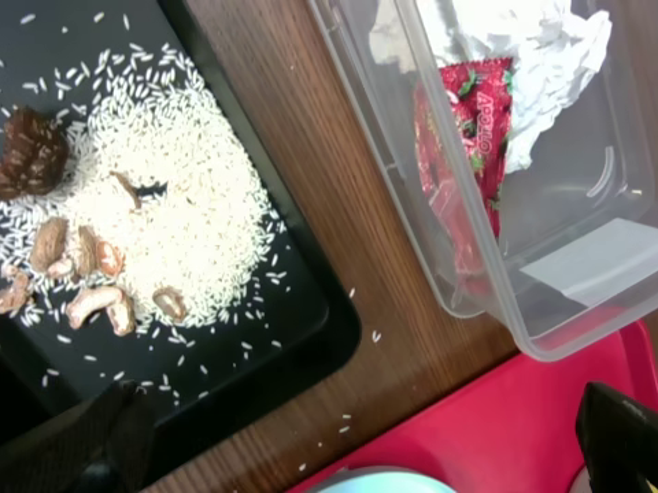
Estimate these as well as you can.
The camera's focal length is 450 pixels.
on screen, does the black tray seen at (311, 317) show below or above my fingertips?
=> above
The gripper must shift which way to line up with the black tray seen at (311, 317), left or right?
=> left
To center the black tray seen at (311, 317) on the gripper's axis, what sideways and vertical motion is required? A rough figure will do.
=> left: 1 inch, down: 4 inches
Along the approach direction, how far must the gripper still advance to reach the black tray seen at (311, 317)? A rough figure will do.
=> 6 inches
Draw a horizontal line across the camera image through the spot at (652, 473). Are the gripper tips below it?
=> no
